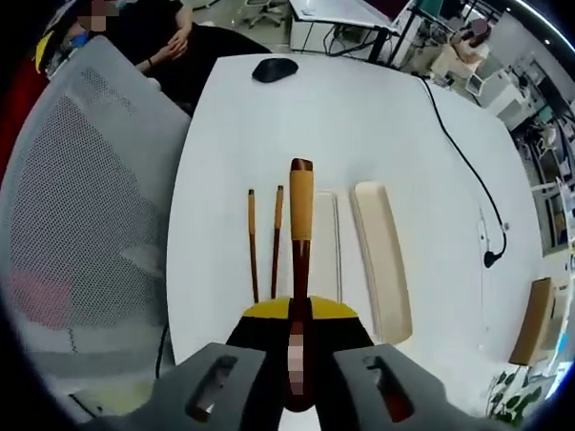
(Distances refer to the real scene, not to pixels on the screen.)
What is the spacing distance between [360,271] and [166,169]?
34.3 centimetres

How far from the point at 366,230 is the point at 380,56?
6.683 ft

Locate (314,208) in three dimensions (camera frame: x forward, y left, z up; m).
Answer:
(0.275, -0.037, 0.010)

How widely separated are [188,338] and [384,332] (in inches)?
10.62

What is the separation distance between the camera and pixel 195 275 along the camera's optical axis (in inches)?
9.61

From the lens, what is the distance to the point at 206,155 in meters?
0.293

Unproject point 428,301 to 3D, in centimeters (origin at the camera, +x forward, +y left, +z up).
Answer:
(24.2, -22.2, -14.1)

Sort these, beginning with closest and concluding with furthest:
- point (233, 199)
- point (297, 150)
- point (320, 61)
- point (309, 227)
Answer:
point (309, 227), point (233, 199), point (297, 150), point (320, 61)

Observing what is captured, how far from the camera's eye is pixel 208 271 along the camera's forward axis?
0.247 meters

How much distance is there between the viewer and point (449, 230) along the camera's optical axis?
276mm

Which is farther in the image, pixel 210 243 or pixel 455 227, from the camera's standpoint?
pixel 455 227

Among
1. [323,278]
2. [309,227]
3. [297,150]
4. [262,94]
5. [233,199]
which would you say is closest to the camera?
[309,227]

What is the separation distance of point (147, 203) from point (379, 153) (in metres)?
0.389

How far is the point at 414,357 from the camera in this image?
21.6cm

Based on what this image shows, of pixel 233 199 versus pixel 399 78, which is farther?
pixel 399 78

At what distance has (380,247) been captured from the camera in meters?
0.255

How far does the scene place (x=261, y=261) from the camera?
9.99 inches

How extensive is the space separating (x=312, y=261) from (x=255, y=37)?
2509mm

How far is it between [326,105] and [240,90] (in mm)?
173

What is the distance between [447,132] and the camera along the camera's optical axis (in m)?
0.345

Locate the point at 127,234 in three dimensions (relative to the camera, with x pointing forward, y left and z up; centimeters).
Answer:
(21.8, 22.6, -2.9)

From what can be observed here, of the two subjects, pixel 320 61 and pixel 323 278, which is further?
pixel 320 61

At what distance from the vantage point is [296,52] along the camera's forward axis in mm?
1578
